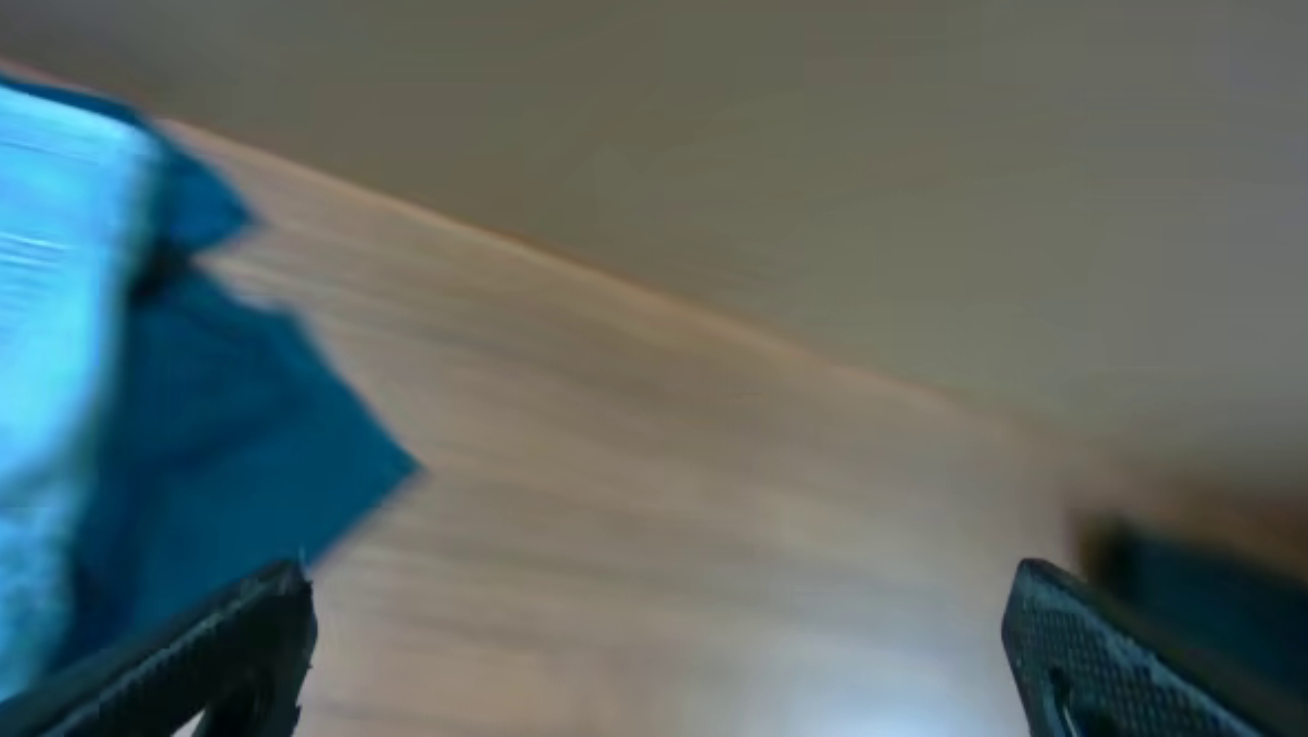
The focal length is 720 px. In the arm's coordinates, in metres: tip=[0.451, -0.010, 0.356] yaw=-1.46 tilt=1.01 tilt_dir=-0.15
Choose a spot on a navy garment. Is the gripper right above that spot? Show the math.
Navy garment: pixel (250, 457)
Going straight down, the gripper lands at: (404, 699)
Offset right in the picture ≈ -0.106 m
Offset up in the picture ≈ 0.120 m
Picture right, in the arm's axes = (cos(yaw), sin(yaw)) = (cos(-1.46), sin(-1.46)) = (0.111, -0.994)
Picture up, in the arm's axes = (-sin(yaw), cos(yaw)) = (0.994, 0.111)
Move = offset right · picture right + offset up · picture up = -0.106 · (0.111, -0.994) + 0.120 · (0.994, 0.111) = (0.108, 0.119) m
Goal = tip + move = (0.451, -0.010) + (0.108, 0.119) = (0.559, 0.109) m
Length of the move = √(0.108² + 0.119²) = 0.161 m
Lined up (within 0.02 m)? 0.161 ≥ 0.02, so no
